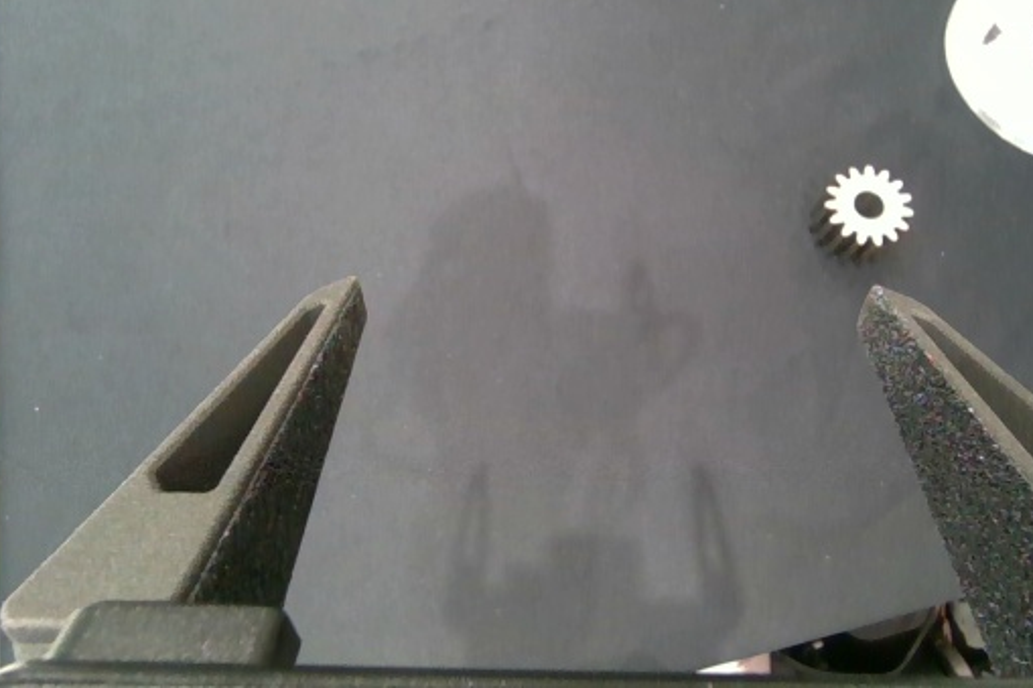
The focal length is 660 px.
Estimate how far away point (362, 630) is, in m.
0.297
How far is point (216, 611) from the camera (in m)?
0.062
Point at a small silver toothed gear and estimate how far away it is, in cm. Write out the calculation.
Pixel: (857, 220)
Edges: (836, 252), (890, 177)
Size in pixels = sqrt((890 - 836)^2 + (252 - 177)^2) = 92 px
Real size ≈ 4.4 cm
Depth = focal length * real size / size in pixels = 660 * 4.4 / 92 = 31.6 cm
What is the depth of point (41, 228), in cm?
34.9
